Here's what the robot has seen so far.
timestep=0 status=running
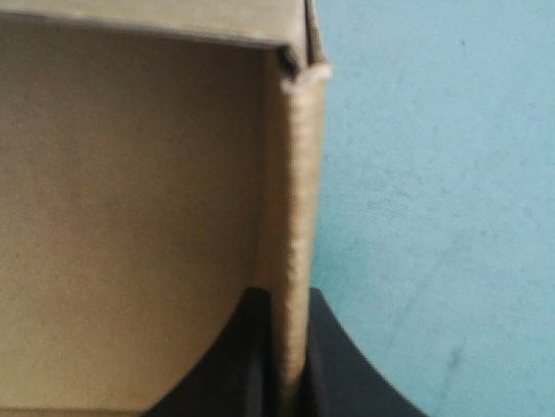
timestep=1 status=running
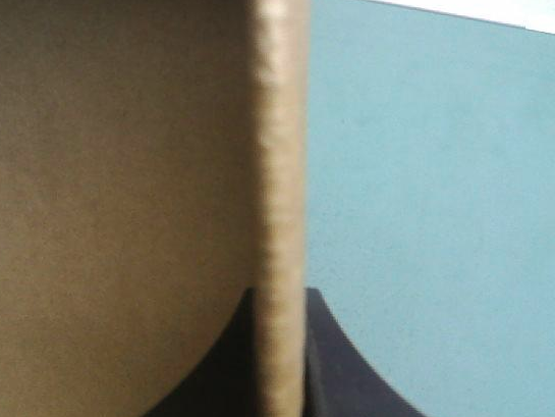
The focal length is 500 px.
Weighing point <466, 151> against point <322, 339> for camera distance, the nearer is point <322, 339>.
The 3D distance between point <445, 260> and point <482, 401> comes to 11.2 cm.
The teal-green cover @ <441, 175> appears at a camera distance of 45.4 cm.
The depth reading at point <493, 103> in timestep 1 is 47.8 cm.
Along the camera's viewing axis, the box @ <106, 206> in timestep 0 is 16.6 cm out.
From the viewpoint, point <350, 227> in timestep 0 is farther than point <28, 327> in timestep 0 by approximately 4.3 cm.
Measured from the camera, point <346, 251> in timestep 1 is 42.9 cm away.
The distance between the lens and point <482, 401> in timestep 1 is 40.2 cm.
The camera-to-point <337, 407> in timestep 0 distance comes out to 7.3 cm.
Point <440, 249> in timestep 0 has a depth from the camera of 23.2 cm.
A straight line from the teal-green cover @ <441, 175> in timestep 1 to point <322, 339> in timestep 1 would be 39.0 cm long.
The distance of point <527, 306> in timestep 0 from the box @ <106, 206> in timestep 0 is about 18.9 cm.
